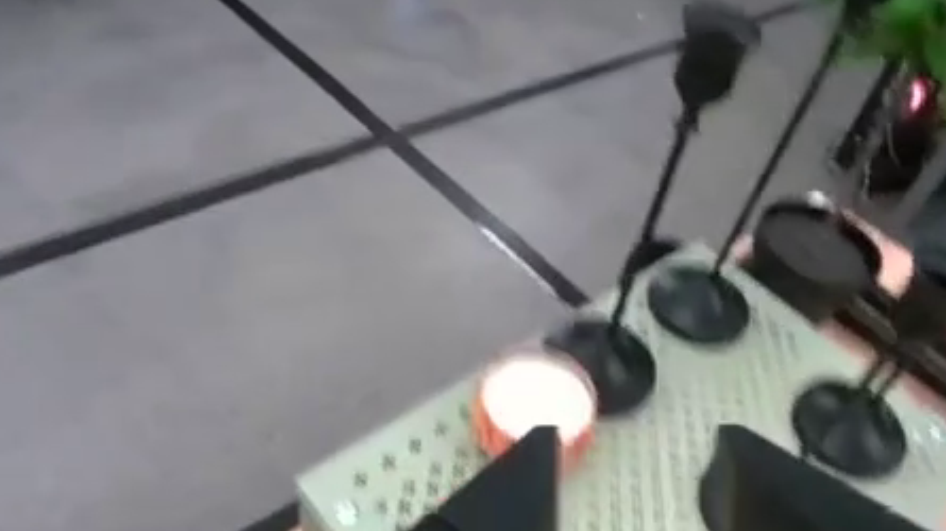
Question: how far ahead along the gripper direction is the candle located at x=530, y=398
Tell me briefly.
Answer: Around 0.222 meters to go.

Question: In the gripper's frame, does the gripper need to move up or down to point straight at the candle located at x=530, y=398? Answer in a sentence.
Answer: You'd move down.

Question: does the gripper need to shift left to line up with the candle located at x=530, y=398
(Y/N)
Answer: Y.

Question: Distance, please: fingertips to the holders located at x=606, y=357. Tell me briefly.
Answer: Something like 0.282 meters.

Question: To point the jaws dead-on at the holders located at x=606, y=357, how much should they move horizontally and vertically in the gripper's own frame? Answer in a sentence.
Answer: It's 0.005 meters right and 0.087 meters down.

